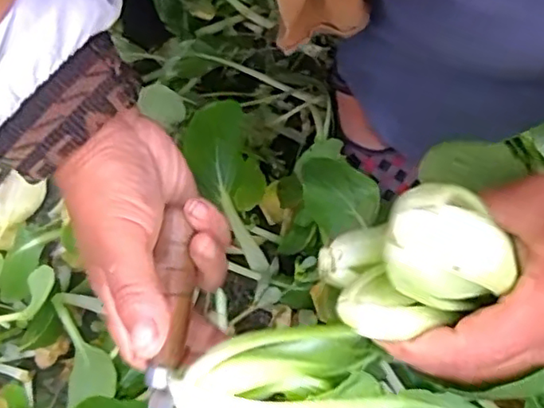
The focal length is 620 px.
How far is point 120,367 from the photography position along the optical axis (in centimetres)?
52.2

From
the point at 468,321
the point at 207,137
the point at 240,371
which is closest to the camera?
the point at 468,321

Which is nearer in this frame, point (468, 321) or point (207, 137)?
point (468, 321)

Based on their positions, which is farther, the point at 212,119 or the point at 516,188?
the point at 212,119

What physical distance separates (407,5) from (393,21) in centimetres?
4.1

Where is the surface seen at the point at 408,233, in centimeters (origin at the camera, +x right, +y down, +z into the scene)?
(4.9, 1.1, 22.2)

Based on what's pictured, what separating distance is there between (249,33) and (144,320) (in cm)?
48.8

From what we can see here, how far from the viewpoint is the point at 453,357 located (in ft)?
0.827

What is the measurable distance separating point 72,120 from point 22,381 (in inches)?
13.96

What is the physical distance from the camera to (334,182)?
1.613 feet

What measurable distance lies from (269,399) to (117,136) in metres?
0.145

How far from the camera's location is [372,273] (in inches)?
9.89

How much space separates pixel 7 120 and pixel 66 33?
0.048 metres

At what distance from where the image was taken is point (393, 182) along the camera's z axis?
593 mm

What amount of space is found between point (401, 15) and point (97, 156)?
242mm

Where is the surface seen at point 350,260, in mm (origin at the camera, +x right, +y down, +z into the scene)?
(34, 25, 270)

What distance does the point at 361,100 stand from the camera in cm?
56.8

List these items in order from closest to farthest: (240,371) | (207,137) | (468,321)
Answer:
(468,321) < (240,371) < (207,137)

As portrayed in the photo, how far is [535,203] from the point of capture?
0.275 m

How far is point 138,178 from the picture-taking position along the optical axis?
0.298m

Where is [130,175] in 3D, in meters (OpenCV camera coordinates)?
(-0.068, -0.013, 0.295)

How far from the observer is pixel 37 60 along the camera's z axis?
0.282m
